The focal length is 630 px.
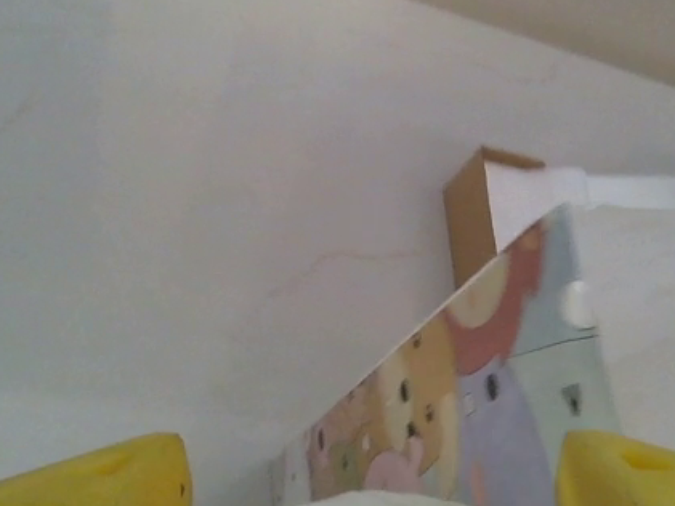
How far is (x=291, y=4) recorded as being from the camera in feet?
1.711

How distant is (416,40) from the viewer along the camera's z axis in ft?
1.834

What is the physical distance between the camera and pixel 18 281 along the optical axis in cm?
34.6

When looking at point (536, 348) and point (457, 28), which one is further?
point (457, 28)

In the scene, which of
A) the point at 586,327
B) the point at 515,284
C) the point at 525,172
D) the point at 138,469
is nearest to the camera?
the point at 138,469

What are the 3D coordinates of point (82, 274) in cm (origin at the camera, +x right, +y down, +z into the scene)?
(-14.3, 1.2, 35.9)

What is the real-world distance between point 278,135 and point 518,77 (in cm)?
26.7

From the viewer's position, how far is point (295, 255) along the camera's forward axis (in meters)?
0.413

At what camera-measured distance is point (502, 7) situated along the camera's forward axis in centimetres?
61.7

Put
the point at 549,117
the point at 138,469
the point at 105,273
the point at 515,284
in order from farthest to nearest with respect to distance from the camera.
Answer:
the point at 549,117, the point at 105,273, the point at 515,284, the point at 138,469

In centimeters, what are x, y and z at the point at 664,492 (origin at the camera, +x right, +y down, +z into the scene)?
(3.7, 2.7, 7.0)

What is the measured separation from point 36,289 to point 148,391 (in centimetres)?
8.3

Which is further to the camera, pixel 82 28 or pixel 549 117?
pixel 549 117

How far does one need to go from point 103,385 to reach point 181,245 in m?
0.094

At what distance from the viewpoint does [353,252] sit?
1.409ft

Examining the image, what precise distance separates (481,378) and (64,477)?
9.9cm

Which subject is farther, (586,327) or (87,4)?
(87,4)

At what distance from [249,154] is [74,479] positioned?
1.222 feet

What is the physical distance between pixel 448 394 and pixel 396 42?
0.444m

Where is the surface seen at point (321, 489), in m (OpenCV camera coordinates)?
(-0.006, 0.095, 0.258)

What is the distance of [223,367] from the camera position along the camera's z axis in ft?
1.190

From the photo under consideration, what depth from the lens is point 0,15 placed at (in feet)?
1.372

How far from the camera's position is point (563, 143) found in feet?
1.861
